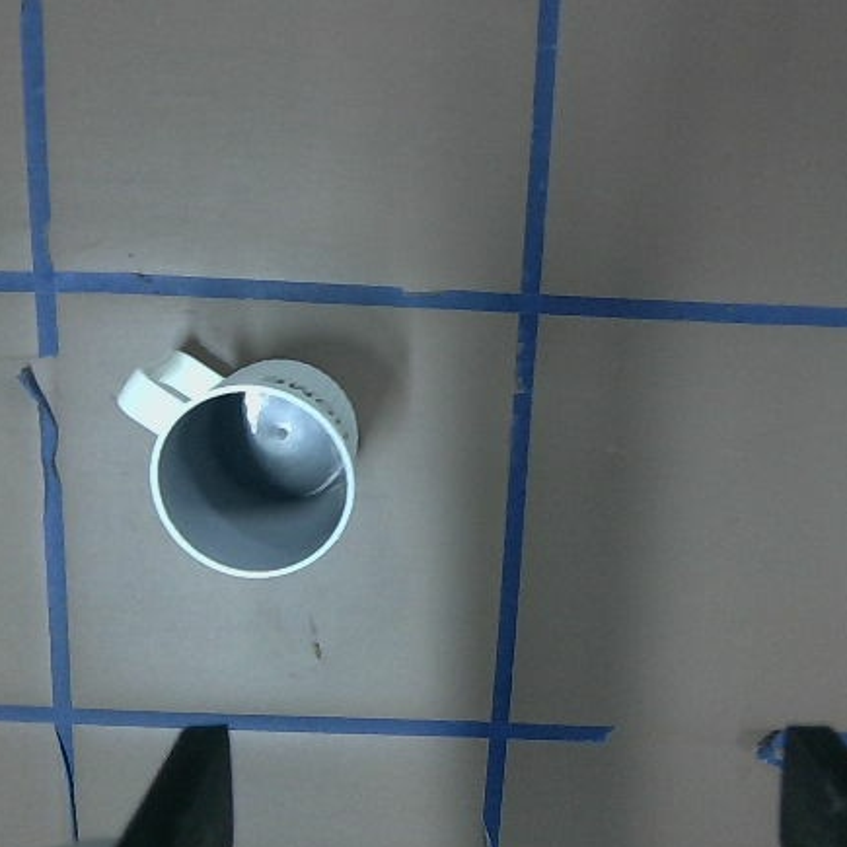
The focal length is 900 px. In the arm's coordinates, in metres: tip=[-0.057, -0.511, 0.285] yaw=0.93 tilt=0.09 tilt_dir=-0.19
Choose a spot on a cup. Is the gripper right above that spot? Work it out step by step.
Cup: at (254, 454)
Going straight down, the gripper lands at: (433, 421)
Gap right in the picture ≈ -0.091 m
Gap up in the picture ≈ -0.015 m
Picture right, in the arm's axes = (cos(yaw), sin(yaw)) = (cos(0.93), sin(0.93)) = (0.598, 0.802)
Picture up, in the arm's axes = (-sin(yaw), cos(yaw)) = (-0.802, 0.598)
Move = gap right × picture right + gap up × picture up = -0.091 × (0.598, 0.802) + (-0.015) × (-0.802, 0.598) = (-0.042, -0.082) m
Target = tip + move = (-0.057, -0.511) + (-0.042, -0.082) = (-0.099, -0.593) m
Distance to move = √((-0.042)² + (-0.082)²) = 0.092 m
Lined up (within 0.02 m)? 0.092 ≥ 0.02, so no
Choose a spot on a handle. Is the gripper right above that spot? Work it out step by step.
Handle: at (154, 396)
Going straight down, the gripper lands at: (433, 421)
Gap right in the picture ≈ -0.118 m
Gap up in the picture ≈ 0.029 m
Picture right, in the arm's axes = (cos(yaw), sin(yaw)) = (cos(0.93), sin(0.93)) = (0.598, 0.802)
Picture up, in the arm's axes = (-sin(yaw), cos(yaw)) = (-0.802, 0.598)
Move = gap right × picture right + gap up × picture up = -0.118 × (0.598, 0.802) + 0.029 × (-0.802, 0.598) = (-0.094, -0.077) m
Target = tip + move = (-0.057, -0.511) + (-0.094, -0.077) = (-0.151, -0.588) m
Distance to move = √((-0.094)² + (-0.077)²) = 0.122 m
Lined up (within 0.02 m)? 0.122 ≥ 0.02, so no
